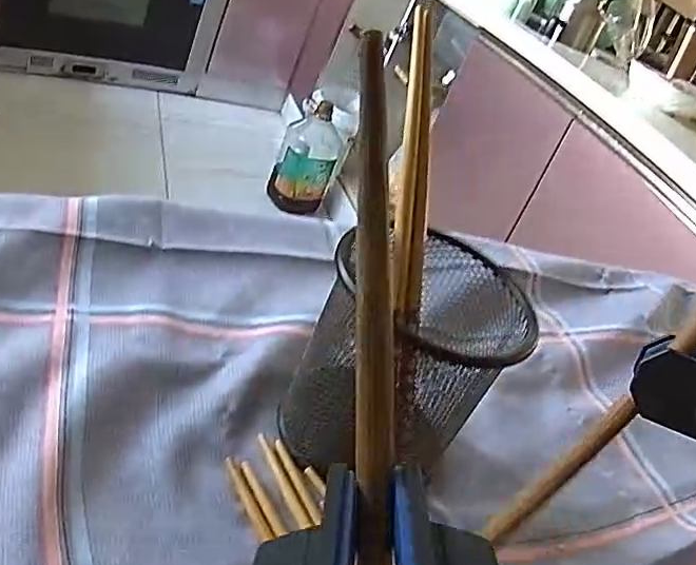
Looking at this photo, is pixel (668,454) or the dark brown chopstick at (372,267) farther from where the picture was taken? pixel (668,454)
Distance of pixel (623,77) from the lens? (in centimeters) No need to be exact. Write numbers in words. one hundred twenty-four centimetres
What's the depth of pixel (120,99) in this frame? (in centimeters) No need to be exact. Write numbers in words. two hundred eleven centimetres
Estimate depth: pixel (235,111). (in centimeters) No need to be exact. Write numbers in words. two hundred thirty-four centimetres
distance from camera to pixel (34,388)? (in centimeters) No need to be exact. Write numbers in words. twenty-four centimetres
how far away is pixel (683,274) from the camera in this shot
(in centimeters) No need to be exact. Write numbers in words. eighty-two centimetres
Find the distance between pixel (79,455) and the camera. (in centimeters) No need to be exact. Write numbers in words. twenty-three centimetres
